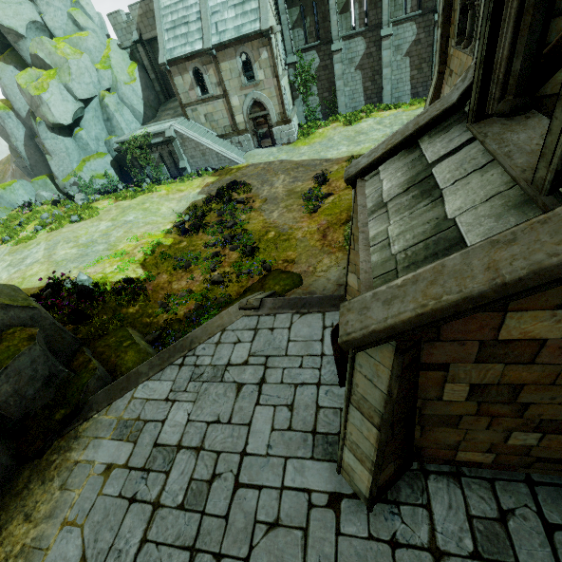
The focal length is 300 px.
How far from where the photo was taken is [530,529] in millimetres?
4592

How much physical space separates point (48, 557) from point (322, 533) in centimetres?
543

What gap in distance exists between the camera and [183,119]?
25791 millimetres

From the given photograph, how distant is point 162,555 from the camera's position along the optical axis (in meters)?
5.37

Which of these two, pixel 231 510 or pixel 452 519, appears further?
pixel 231 510

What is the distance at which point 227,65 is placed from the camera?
2302 centimetres

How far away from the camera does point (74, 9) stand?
81.9ft

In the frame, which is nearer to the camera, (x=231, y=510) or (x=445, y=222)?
(x=445, y=222)

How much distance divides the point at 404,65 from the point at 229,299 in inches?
986

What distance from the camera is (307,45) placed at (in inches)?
989

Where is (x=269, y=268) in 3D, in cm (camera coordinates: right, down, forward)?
(-51, -53, 1290)

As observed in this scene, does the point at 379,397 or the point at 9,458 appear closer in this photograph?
the point at 379,397

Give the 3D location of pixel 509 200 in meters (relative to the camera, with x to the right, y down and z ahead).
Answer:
(2.36, -0.83, 3.21)

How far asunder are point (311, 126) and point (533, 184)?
26.6 meters

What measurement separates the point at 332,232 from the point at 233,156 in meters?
14.9

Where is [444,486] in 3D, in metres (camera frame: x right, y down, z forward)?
(2.85, 3.58, 5.22)

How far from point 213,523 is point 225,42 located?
88.4 ft

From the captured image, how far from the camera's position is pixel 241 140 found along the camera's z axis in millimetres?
26085

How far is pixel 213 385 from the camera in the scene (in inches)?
313

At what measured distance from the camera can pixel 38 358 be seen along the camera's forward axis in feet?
27.0

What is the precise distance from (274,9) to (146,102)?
13.0 m

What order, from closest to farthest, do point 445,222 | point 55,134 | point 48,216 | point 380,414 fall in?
point 445,222 < point 380,414 < point 48,216 < point 55,134

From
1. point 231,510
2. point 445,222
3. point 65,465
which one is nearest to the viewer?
point 445,222
